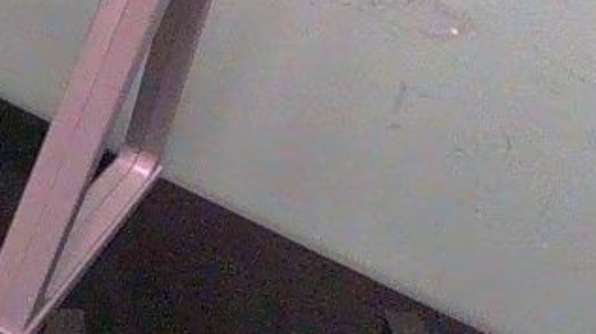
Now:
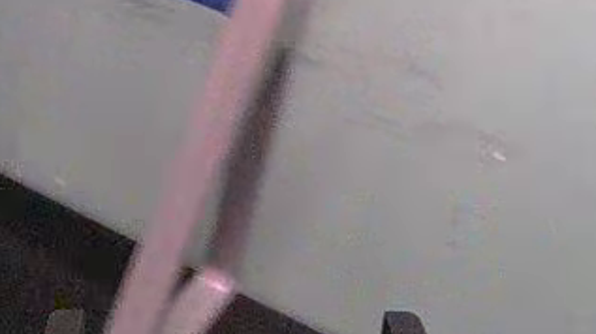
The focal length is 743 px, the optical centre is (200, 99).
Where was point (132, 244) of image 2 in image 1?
[38, 121]
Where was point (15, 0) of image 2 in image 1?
out of view
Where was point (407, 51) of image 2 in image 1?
out of view
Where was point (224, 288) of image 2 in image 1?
[145, 171]
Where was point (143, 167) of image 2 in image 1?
[53, 36]
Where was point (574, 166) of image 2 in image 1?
[531, 43]
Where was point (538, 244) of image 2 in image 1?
[484, 127]
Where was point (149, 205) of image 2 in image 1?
[59, 78]
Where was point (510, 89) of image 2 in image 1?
out of view
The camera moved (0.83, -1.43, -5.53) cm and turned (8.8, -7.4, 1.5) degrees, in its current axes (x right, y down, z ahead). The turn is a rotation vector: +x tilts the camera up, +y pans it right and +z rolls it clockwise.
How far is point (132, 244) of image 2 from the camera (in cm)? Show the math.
Match in image 1: (38, 121)
Lens distortion: small
Without the rotation = (38, 121) rotated by (-8.8, 7.4, -1.5) degrees = (137, 238)
Disparity in y = 238 − 244 = -6 px, too small to triangulate
Depth ≈ 50.8 cm
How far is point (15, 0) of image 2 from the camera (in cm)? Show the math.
Match in image 1: out of view, so can't triangulate
Depth ≈ 51.8 cm
